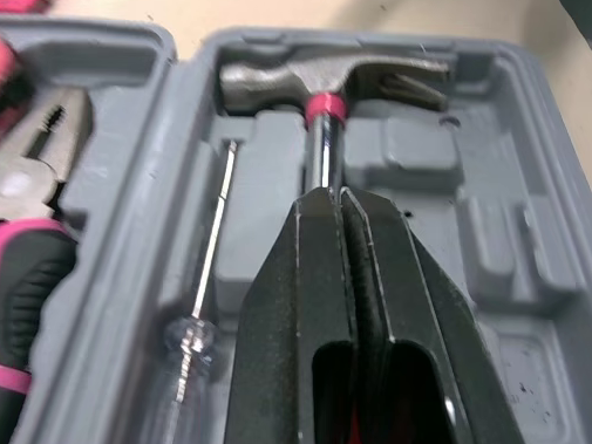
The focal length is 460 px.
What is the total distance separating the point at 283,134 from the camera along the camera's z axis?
0.471ft

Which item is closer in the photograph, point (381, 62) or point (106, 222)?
point (106, 222)

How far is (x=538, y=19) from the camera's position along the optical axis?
0.222 meters

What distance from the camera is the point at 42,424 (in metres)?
0.092

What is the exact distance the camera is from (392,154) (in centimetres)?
13.4

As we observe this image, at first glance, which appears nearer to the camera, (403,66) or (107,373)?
(107,373)

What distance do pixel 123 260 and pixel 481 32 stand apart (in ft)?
0.636

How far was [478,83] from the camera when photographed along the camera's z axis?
167mm

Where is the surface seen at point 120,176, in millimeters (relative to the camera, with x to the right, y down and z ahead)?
(-48, -12, 126)

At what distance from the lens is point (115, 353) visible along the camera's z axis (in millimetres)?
99

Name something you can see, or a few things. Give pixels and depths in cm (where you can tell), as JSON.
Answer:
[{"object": "pink collar", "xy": [326, 107], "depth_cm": 14.3}, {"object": "slim clear-handled driver", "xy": [202, 285]}]

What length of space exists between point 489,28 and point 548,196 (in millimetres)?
123

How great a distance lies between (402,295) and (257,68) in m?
0.119

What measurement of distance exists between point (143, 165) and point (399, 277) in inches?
3.58

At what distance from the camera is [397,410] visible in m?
0.061

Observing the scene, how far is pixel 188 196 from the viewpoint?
5.06 inches

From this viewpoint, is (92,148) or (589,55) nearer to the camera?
(92,148)

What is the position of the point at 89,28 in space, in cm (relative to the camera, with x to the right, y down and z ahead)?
(-7.5, -7.0, 16.7)
